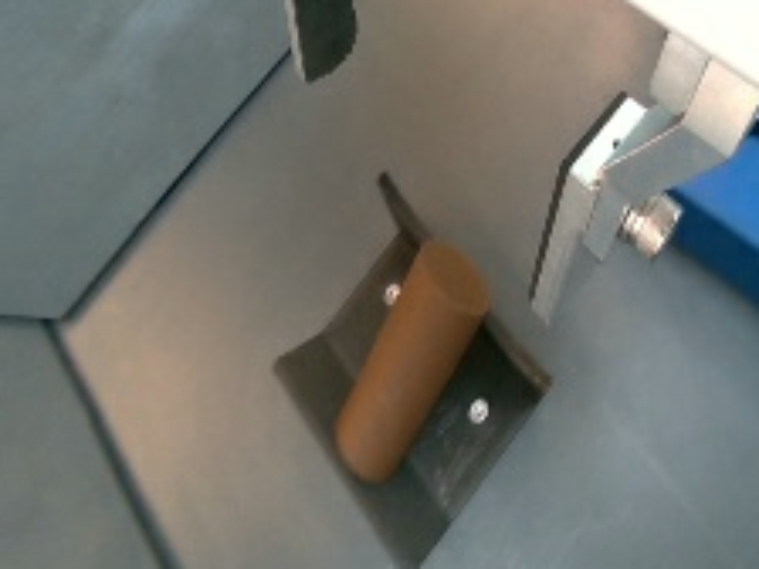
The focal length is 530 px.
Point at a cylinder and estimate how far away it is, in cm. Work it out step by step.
Pixel: (442, 303)
Opposite edges: (373, 345), (446, 382)
Size in the image = √((446 − 373)² + (382 − 345)²) = 82 px
Actual size ≈ 4.0 cm
Distance from the camera = focal length × actual size ÷ size in the image = 530 × 4.0 ÷ 82 = 25.9 cm
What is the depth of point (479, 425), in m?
0.316
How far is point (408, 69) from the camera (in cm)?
38.2
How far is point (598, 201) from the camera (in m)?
0.105
